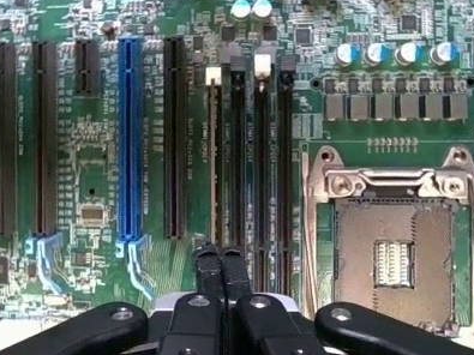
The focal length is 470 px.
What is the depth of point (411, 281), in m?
0.203
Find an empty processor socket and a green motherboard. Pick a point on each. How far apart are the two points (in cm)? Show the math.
Empty processor socket: pixel (395, 246), depth ≈ 20.4 cm
Green motherboard: pixel (99, 162), depth ≈ 22.0 cm
Difference across the image ≈ 13.6 cm
Depth difference = 22.0 − 20.4 = 1.6 cm
Total distance = √(difference across the image² + depth difference²) = √(13.6² + 1.6²) = 13.7 cm
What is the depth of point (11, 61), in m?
0.221
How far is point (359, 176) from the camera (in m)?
0.203
